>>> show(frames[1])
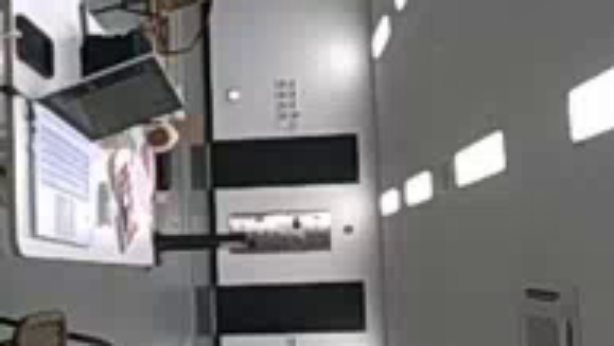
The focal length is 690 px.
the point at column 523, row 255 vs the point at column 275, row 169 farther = point at column 275, row 169
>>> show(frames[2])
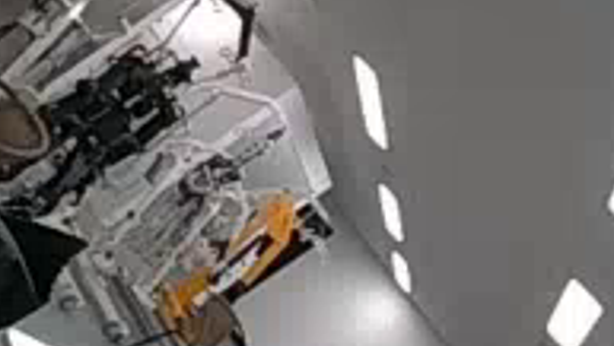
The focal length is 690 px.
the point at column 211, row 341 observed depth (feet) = 15
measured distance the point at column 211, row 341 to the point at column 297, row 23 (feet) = 11
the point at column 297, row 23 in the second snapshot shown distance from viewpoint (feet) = 21
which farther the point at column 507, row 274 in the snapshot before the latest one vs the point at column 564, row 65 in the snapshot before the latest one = point at column 507, row 274 in the snapshot before the latest one
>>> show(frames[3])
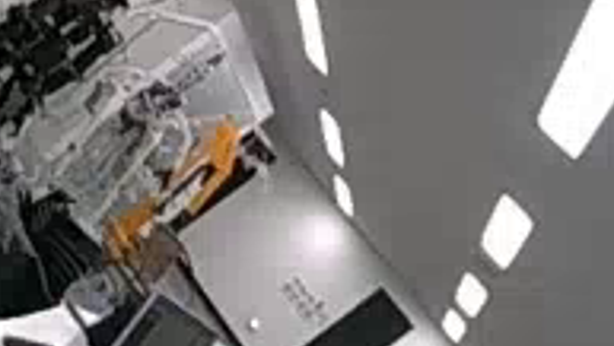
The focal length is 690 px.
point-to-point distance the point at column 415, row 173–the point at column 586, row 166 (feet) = 8
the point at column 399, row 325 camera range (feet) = 29
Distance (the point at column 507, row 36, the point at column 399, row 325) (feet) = 19
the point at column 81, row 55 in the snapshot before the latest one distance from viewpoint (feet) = 14
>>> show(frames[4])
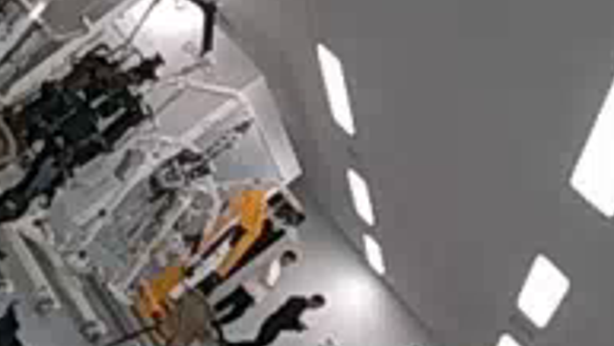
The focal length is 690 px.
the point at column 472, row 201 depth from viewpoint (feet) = 17
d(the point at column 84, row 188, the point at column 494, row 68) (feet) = 10
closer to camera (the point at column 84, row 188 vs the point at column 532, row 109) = point at column 532, row 109
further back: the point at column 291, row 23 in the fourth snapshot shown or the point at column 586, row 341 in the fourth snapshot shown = point at column 291, row 23 in the fourth snapshot shown
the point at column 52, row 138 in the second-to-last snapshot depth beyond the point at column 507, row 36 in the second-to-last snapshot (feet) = 5
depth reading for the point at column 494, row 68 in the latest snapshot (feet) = 12
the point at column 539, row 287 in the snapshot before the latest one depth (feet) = 18
